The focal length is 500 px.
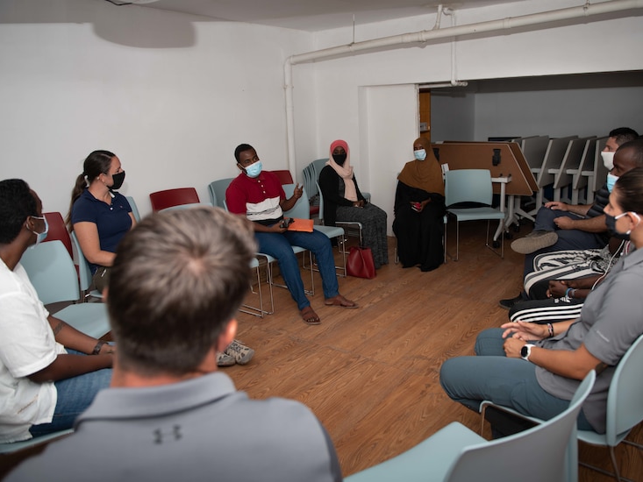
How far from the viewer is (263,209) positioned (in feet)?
13.6

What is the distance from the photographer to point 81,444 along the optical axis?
0.74 meters

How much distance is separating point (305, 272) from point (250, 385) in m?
2.19

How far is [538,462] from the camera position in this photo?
114 centimetres

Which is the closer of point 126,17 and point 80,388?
point 80,388

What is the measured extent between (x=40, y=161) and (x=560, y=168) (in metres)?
5.43

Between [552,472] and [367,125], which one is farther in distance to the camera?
[367,125]

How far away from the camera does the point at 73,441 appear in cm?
75

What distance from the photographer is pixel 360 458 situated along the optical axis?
224 cm

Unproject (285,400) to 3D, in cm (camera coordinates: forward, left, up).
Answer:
(84, 6, -27)

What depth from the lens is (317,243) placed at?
4084mm

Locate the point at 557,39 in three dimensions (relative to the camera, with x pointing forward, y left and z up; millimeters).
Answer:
(4421, -2118, 1807)

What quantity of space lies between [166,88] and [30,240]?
308cm

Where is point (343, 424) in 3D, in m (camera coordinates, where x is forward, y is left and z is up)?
(2.51, -0.11, -0.93)

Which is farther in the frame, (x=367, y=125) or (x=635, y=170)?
(x=367, y=125)

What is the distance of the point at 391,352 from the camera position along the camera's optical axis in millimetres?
3262

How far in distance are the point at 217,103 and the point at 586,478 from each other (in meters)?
4.44

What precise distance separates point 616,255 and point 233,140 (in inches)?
150

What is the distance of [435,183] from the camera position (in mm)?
5189

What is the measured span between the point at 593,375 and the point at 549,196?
6.21 m

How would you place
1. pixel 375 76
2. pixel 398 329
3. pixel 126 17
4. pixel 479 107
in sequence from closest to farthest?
1. pixel 398 329
2. pixel 126 17
3. pixel 375 76
4. pixel 479 107

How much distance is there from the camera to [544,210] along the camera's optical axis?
11.9 ft

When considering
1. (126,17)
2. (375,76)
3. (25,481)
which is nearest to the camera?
(25,481)
